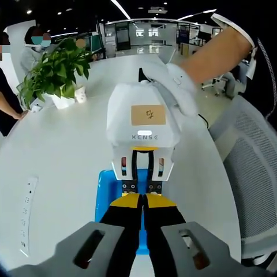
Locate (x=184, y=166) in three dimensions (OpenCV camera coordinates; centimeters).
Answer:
(11.7, 7.1, 29.0)

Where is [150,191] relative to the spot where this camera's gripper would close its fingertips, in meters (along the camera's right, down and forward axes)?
(0.010, 0.016, 0.049)

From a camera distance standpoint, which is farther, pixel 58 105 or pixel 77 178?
pixel 58 105

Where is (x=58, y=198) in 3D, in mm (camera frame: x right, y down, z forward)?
(-217, 158, 245)

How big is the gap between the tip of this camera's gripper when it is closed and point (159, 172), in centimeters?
5.3

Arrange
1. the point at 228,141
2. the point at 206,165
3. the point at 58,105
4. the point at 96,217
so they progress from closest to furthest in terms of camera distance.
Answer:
the point at 96,217 → the point at 206,165 → the point at 228,141 → the point at 58,105

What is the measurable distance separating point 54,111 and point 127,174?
0.613 meters

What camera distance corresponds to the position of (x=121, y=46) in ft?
14.442

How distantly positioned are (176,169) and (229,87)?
7.897 feet

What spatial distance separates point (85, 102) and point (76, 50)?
272mm

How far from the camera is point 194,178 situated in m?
0.266

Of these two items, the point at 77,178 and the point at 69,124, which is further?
the point at 69,124

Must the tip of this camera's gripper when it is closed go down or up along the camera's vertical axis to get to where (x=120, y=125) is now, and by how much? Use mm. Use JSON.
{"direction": "up", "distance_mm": 70}

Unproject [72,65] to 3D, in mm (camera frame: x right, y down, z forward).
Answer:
(-288, -315, 408)

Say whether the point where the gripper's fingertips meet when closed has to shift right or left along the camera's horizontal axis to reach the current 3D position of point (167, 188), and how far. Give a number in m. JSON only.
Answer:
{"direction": "right", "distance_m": 0.059}

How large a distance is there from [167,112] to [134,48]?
6.047 metres

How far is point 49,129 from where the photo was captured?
43.9cm

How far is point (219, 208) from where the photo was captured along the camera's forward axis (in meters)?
0.202

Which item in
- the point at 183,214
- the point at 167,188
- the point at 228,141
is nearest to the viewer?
the point at 183,214

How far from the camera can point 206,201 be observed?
222 mm

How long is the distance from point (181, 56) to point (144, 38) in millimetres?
1939

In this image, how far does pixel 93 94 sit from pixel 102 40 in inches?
50.06

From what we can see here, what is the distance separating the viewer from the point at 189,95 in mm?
86

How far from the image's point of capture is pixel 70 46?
0.370 metres

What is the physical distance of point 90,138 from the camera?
381 mm

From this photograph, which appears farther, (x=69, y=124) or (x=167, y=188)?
(x=69, y=124)

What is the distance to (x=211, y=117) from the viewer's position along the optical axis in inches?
57.61
